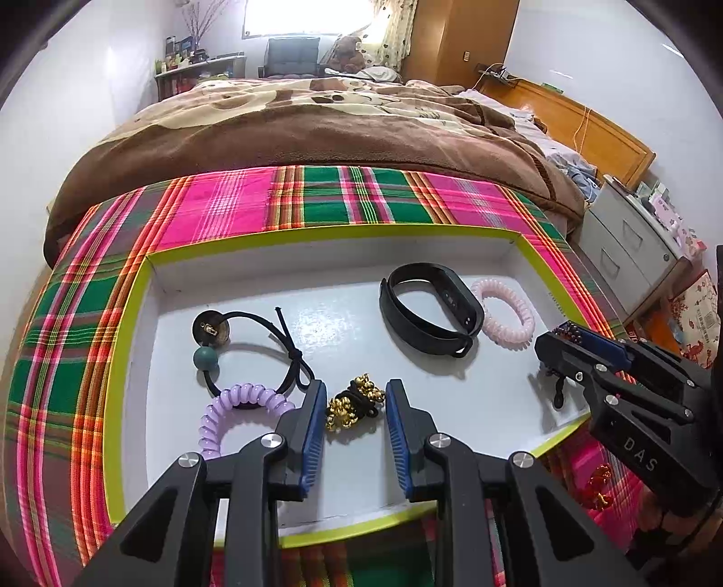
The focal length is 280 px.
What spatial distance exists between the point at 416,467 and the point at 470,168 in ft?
2.394

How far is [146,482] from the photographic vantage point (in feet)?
0.277

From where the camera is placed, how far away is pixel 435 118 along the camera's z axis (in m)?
0.801

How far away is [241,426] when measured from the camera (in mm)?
114

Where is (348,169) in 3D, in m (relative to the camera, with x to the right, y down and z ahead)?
(-0.011, -0.163, 0.279)

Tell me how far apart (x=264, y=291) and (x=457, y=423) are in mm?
134

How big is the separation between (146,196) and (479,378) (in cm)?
35.5

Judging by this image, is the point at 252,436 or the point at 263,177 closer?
the point at 252,436

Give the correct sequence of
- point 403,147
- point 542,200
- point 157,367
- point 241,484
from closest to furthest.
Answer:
point 241,484, point 157,367, point 403,147, point 542,200

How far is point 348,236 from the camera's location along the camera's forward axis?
16.6 cm

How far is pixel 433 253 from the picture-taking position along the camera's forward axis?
18.9cm

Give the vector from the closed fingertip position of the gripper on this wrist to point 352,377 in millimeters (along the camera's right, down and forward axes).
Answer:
(-3, -3, 8)

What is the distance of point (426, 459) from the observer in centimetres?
7.1

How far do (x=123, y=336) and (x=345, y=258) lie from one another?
0.457 ft

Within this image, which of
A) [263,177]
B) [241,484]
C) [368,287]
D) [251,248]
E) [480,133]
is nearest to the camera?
[241,484]

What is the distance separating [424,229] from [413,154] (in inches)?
19.44

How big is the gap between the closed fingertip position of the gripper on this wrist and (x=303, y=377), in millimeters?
27

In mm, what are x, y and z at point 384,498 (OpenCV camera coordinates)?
(12, 82, 105)

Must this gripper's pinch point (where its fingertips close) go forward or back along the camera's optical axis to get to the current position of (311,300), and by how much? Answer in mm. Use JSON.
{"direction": "forward", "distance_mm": 33}

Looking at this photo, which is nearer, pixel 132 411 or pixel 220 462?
pixel 220 462

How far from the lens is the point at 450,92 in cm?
144.0

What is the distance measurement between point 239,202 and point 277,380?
175 mm

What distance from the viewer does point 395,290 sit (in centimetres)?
17.7

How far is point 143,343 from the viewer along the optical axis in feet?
0.395

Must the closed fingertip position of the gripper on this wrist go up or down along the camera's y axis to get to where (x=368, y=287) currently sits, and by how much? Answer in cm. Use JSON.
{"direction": "up", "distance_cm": 5.2}

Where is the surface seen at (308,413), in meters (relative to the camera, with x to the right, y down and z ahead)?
(-0.017, 0.033, 0.090)
